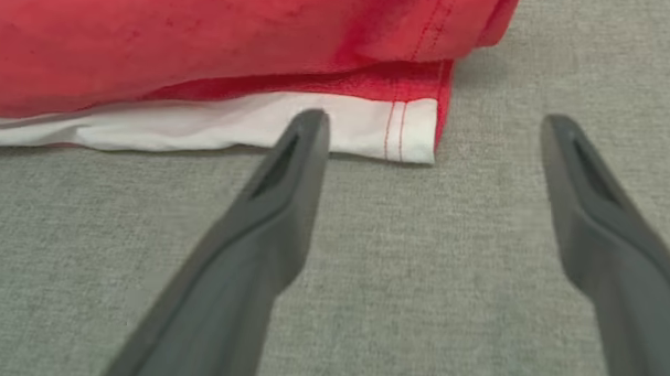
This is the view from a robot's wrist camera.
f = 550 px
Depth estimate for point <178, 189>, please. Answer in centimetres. 21.7
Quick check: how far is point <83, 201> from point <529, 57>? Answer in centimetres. 18.1
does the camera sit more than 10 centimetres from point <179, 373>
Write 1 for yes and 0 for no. 0
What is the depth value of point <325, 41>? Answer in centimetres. 19.0
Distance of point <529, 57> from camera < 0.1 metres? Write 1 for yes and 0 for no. 0
